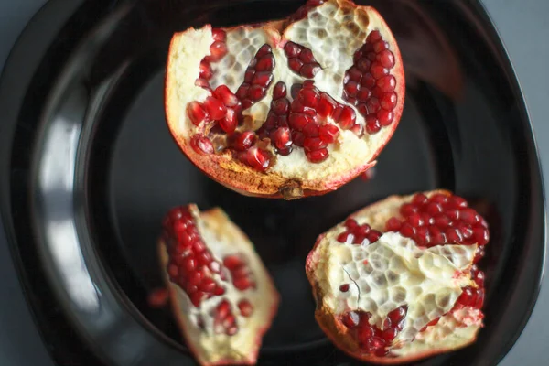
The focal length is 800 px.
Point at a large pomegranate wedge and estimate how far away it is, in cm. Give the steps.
Position in the image: (401, 277)
Opposite edges: (320, 325), (487, 228)
Size in the image = √((487 - 320)² + (325 - 228)²) = 193 px
Actual size ≈ 7.0 cm
Depth = focal length × actual size / size in the image = 800 × 7.0 / 193 = 29.0 cm
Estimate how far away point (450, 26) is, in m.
0.306
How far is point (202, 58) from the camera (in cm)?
28.3
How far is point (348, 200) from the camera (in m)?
0.317
